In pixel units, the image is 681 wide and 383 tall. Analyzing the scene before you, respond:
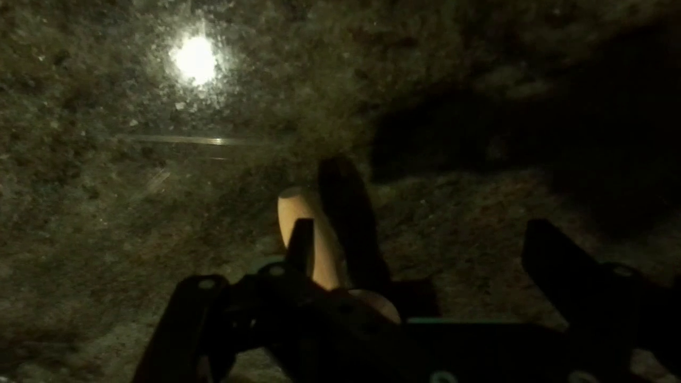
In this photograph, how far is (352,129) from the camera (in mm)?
195

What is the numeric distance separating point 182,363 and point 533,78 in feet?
0.58

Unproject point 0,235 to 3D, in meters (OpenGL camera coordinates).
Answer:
(-0.211, -0.026, -0.241)

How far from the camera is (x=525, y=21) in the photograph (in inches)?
6.60

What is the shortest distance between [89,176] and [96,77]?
0.06 meters

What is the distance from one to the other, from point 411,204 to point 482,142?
0.158ft

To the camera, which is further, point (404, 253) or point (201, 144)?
point (404, 253)

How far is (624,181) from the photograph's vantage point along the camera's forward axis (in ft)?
0.65

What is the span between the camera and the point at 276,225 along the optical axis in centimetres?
22.4

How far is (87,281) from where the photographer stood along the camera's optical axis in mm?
254

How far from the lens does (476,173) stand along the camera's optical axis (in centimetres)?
20.1

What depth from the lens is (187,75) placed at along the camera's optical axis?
18.8 centimetres

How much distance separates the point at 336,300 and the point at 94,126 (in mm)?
179

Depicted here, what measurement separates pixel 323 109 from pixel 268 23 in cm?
4.6

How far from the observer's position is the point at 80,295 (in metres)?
0.26

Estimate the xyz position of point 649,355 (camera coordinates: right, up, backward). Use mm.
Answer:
(199, -105, -254)

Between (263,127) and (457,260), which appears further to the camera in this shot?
(457,260)

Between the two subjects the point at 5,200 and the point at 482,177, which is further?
the point at 5,200

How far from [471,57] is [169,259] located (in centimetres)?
20.5

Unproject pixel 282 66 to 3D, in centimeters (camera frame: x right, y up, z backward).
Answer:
(-2.9, 5.9, -18.3)

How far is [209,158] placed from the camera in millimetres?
207
